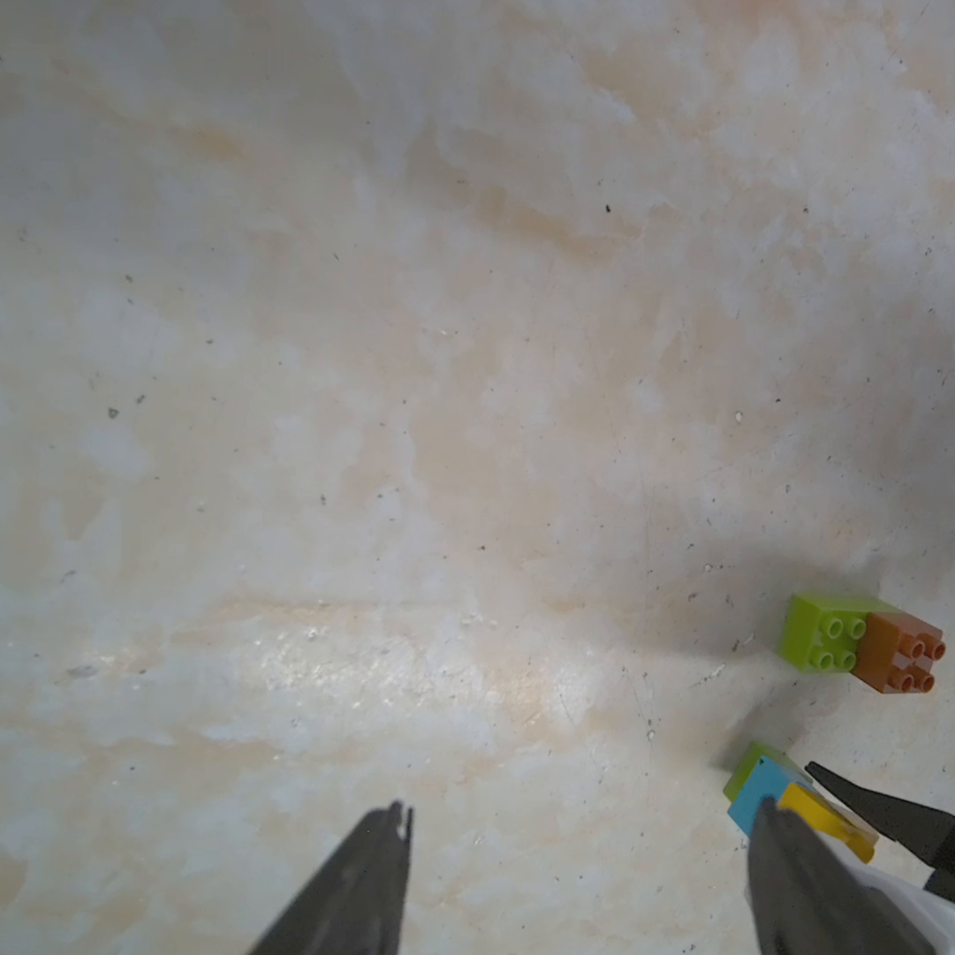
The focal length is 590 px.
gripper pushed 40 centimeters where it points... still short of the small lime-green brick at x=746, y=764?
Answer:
no
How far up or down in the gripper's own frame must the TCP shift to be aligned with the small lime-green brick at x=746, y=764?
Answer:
Go 16.8 centimeters down.
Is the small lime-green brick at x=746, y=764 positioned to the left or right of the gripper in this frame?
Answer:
Going by the photo, right.
